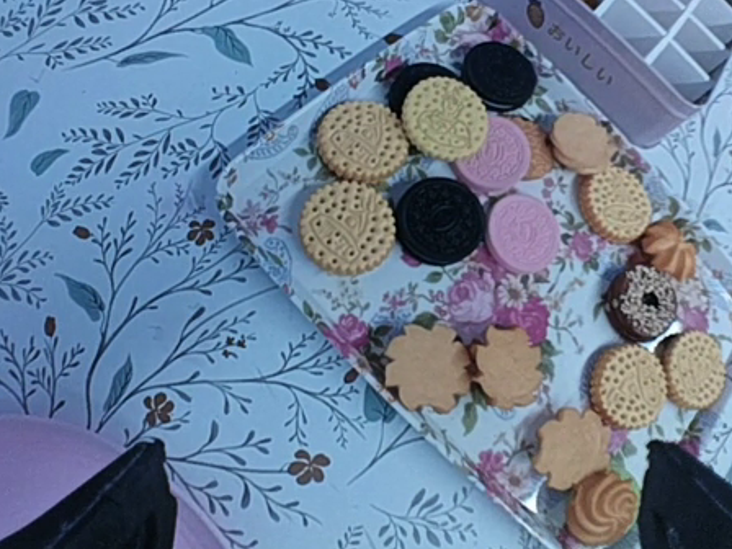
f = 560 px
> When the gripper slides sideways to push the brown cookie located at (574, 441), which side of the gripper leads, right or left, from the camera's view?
right
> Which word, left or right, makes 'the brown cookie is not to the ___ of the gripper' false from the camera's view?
right
